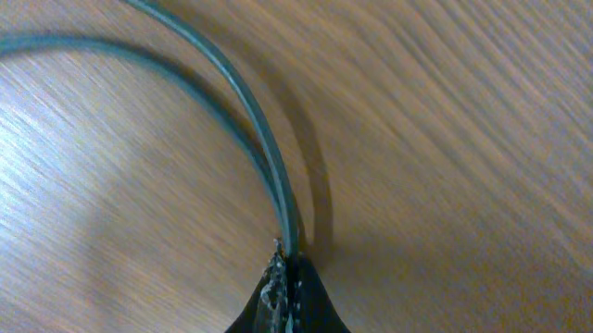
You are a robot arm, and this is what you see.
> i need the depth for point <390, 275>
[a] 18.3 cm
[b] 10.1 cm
[b]
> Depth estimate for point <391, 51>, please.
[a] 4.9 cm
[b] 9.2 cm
[b]
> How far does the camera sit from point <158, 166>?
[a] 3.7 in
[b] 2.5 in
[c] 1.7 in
[a]
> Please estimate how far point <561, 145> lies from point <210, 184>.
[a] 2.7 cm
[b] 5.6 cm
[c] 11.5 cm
[c]
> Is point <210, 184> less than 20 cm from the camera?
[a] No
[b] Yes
[b]
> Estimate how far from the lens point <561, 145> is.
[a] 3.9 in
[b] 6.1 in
[a]
